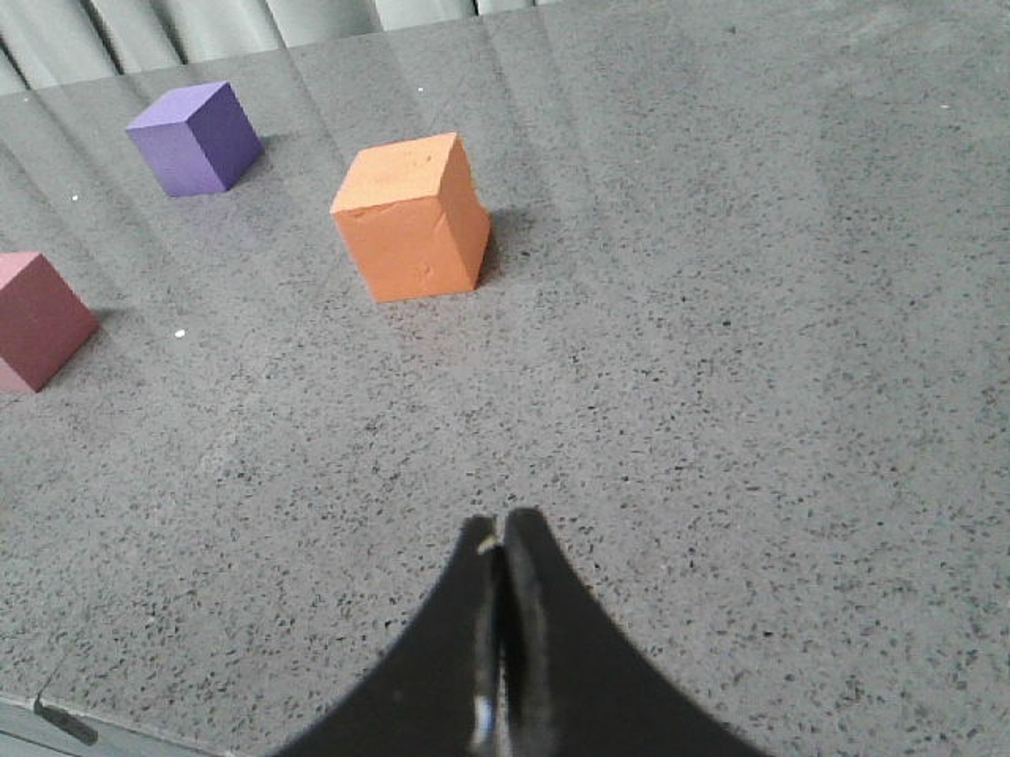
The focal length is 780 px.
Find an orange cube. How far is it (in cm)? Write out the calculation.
Location: (412, 220)
Opposite edges: (397, 144), (425, 296)
Apparent span = √((425 - 397)² + (296 - 144)²) = 155 px
True span ≈ 8.4 cm
Distance = focal length · true span / apparent span = 780 · 8.4 / 155 = 42.3 cm
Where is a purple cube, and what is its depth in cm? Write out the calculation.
Location: (194, 137)
Opposite edges: (167, 91), (230, 188)
Apparent span = √((230 - 167)² + (188 - 91)²) = 116 px
True span ≈ 8.8 cm
Distance = focal length · true span / apparent span = 780 · 8.8 / 116 = 59.2 cm
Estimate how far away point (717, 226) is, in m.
0.400
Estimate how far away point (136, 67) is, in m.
0.893
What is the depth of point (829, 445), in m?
0.288
